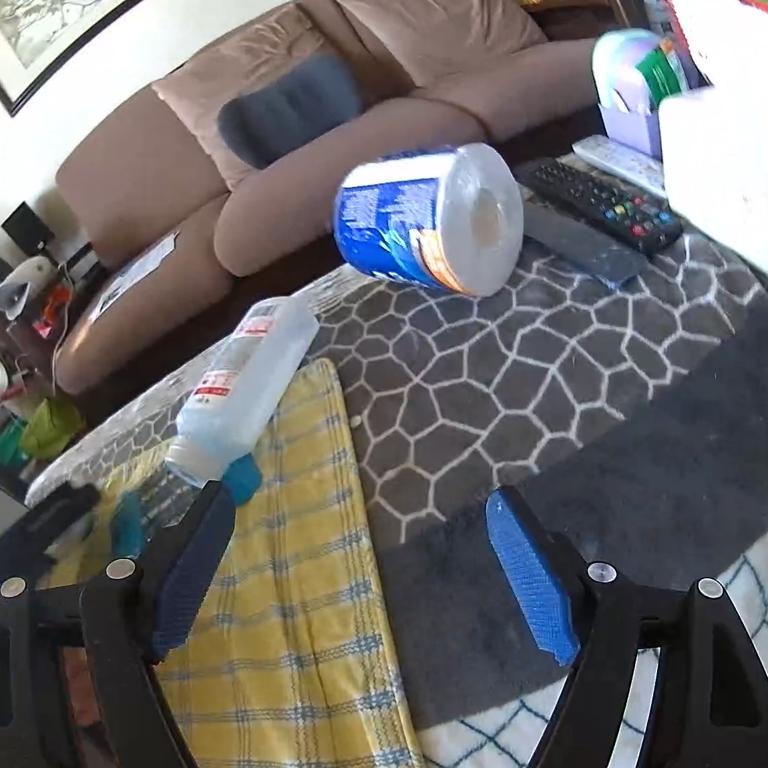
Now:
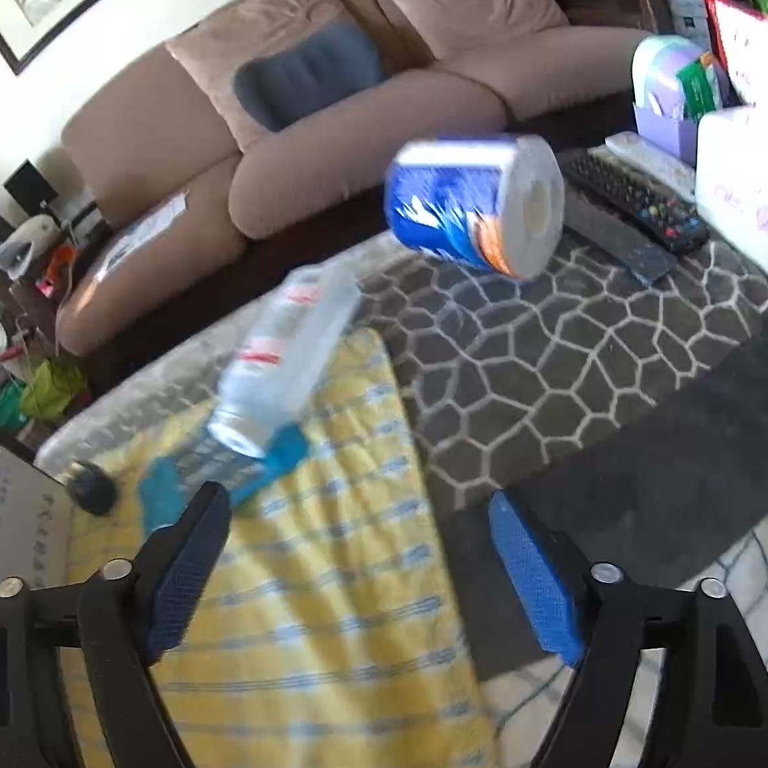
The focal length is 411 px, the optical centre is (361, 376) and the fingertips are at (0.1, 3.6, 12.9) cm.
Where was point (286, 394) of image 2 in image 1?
[239, 428]
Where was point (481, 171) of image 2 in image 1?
[419, 184]
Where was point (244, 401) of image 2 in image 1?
[197, 435]
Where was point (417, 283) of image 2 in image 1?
[376, 310]
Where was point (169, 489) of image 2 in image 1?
[134, 522]
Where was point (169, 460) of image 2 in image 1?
[136, 494]
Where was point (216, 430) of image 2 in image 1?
[173, 464]
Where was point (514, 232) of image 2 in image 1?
[460, 245]
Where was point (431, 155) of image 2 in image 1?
[375, 173]
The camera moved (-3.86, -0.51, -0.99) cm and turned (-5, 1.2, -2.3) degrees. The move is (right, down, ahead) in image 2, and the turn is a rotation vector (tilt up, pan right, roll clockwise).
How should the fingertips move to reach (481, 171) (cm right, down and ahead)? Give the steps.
Same point in image 1: (419, 184)
Lens distortion: too large to triangulate
Estimated depth ~ 22.4 cm
Right of the camera ~ 7.4 cm
Down from the camera ~ -12.7 cm
Offset = (right, down, depth) - fingertips = (7.4, -12.7, 22.4) - (0.1, 3.6, 12.9) = (7.3, -16.3, 9.5) cm
Would the fingertips close on that exact spot? no
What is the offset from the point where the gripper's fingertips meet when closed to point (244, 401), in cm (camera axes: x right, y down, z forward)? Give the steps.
Same point in image 1: (197, 435)
Lens distortion: too large to triangulate
Estimated depth ~ 26.0 cm
Right of the camera ~ -7.6 cm
Down from the camera ~ 1.6 cm
Offset = (right, down, depth) - fingertips = (-7.6, 1.6, 26.0) - (0.1, 3.6, 12.9) = (-7.7, -2.0, 13.1) cm
Would the fingertips close on that exact spot? no
